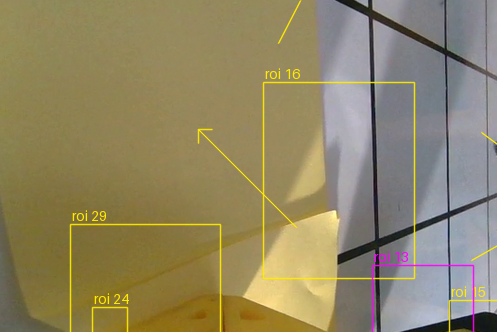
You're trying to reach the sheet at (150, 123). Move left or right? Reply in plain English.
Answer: Left, as far as I can tell.
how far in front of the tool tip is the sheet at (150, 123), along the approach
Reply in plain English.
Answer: Roughly 0.013 meters ahead of the tips.
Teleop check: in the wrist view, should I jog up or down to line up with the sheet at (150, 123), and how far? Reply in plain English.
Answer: Should be 0.046 meters up.
